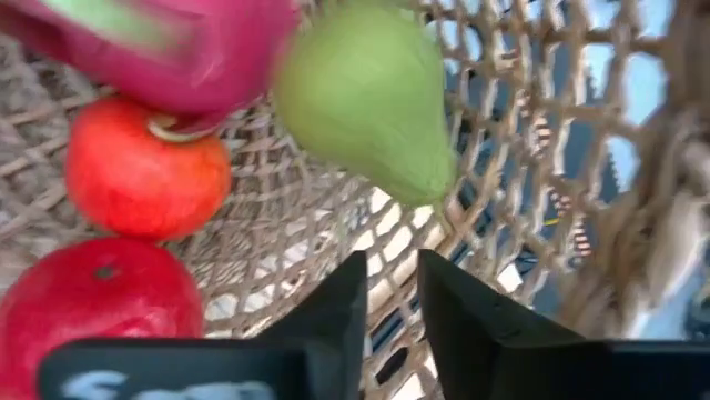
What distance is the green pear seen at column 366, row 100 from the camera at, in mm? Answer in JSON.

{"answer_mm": 138}

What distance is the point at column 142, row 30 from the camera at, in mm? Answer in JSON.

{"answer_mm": 130}

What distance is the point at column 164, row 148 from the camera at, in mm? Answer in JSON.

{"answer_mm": 163}

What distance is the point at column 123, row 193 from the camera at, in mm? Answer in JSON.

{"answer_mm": 158}

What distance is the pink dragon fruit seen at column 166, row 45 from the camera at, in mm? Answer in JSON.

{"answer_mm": 137}

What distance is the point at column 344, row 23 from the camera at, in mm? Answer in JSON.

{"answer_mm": 137}

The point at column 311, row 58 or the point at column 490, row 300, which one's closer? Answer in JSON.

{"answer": "point at column 490, row 300"}

